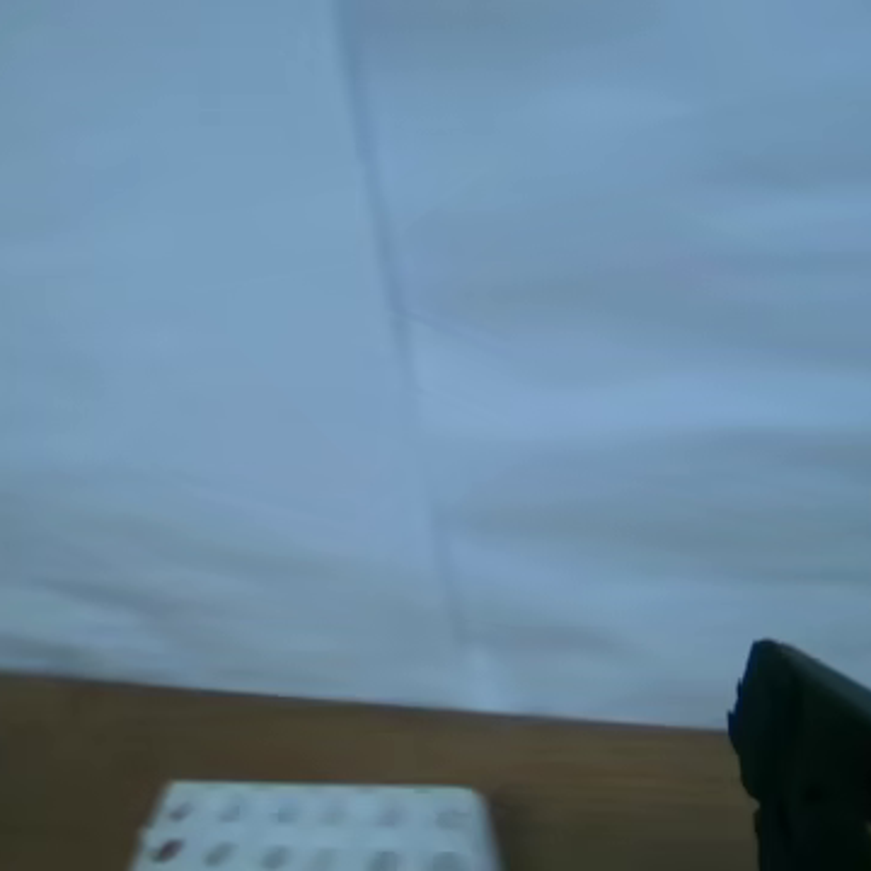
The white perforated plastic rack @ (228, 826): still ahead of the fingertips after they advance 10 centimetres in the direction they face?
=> yes
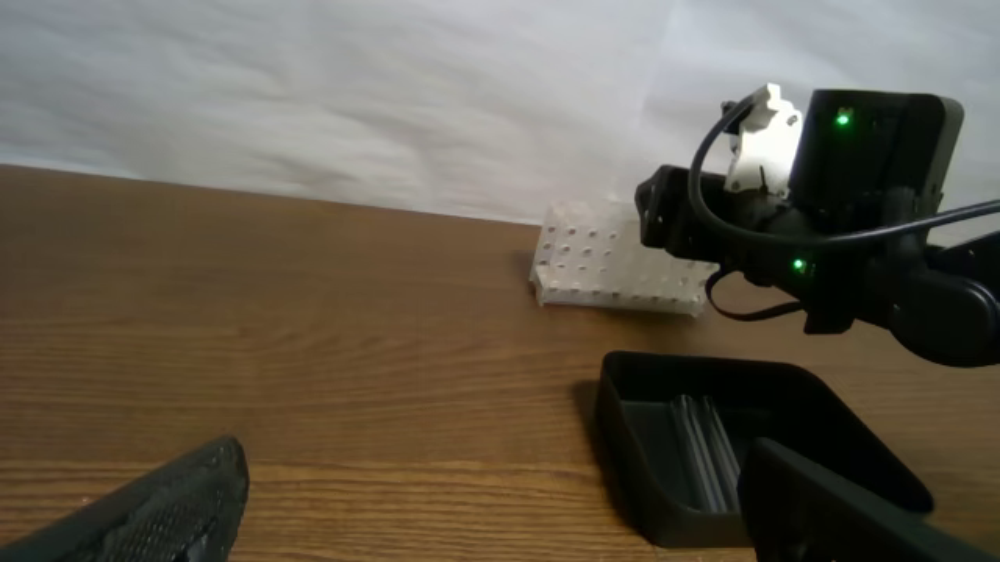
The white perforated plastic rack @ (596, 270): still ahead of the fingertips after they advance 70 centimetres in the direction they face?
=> no
